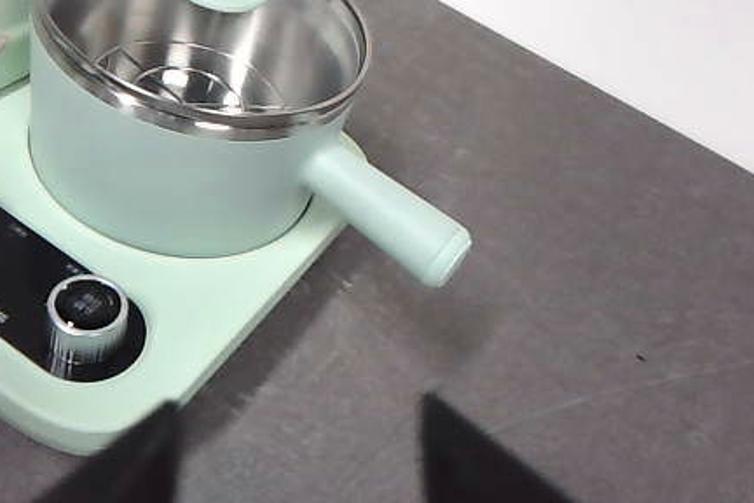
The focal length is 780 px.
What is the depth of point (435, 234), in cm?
34.6
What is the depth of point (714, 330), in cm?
54.1
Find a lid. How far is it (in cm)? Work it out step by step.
Pixel: (192, 23)
Edge pixels: (35, 24), (363, 24)
Size in pixels = 363 - 35 = 328 px
Physical size ~ 15.8 cm
Distance = focal length * physical size / size in pixels = 780 * 15.8 / 328 = 37.6 cm
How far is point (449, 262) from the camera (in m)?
0.345
